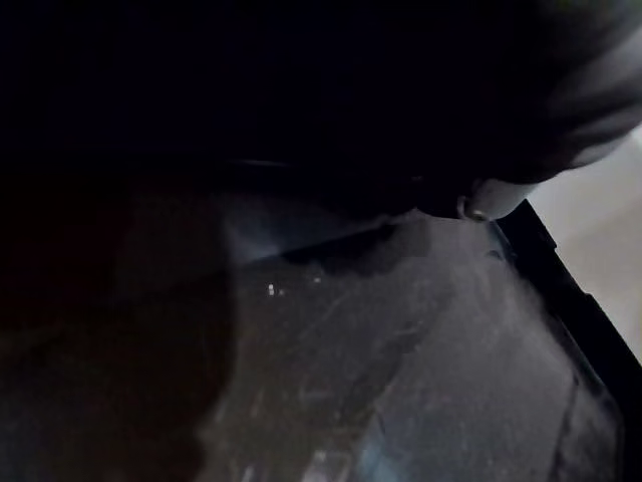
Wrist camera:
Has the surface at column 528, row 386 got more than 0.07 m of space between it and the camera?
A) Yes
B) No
A
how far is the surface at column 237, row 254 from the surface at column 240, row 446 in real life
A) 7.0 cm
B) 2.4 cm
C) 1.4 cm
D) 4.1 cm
D
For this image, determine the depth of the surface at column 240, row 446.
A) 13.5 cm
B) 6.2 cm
B
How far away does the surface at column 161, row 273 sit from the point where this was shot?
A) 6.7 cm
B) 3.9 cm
A
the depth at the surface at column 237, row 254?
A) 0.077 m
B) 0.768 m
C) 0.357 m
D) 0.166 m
A
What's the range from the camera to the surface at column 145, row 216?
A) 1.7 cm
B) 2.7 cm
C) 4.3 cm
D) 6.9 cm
D
